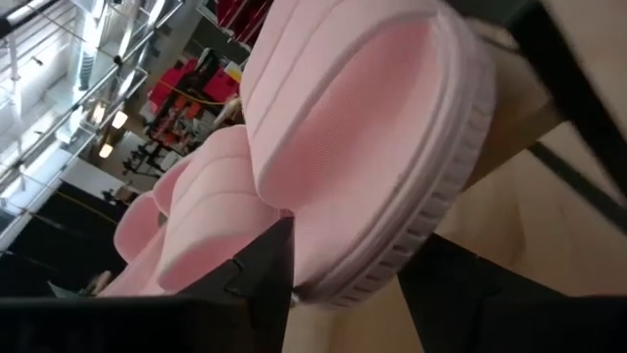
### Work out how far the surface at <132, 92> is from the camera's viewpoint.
4.74 metres

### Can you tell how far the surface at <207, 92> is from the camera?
3.05 metres

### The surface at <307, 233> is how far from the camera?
0.11 metres

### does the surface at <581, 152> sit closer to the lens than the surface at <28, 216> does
yes

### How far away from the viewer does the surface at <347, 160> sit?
0.10 metres

